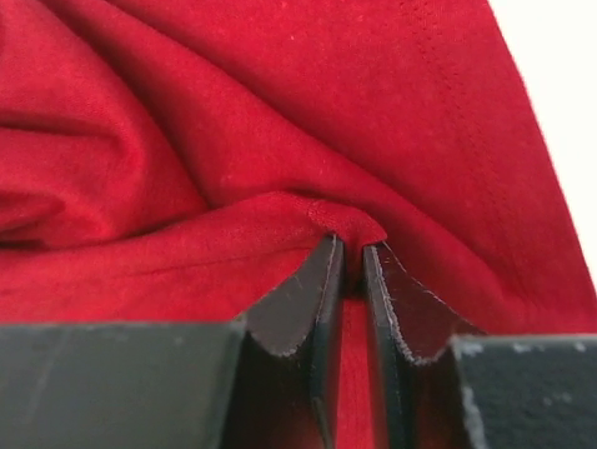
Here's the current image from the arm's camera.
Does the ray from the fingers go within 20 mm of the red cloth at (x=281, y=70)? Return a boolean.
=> False
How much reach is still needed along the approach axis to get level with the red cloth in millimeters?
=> 44 mm.
